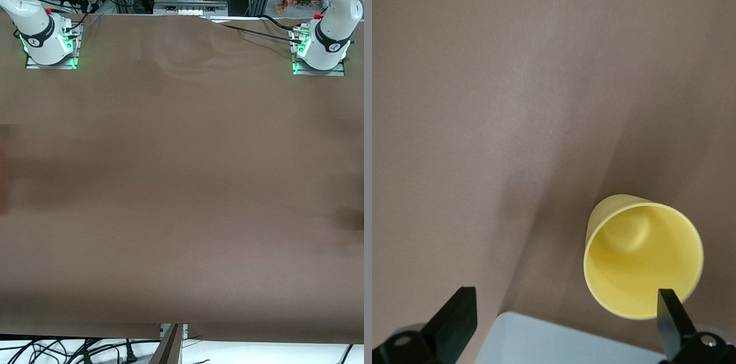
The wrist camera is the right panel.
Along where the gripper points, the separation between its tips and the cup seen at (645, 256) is 8.8 centimeters.
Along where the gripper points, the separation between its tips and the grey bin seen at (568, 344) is 11.3 centimeters.
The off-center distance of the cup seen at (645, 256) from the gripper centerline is 5.7 centimeters right.
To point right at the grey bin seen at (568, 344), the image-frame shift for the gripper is down.
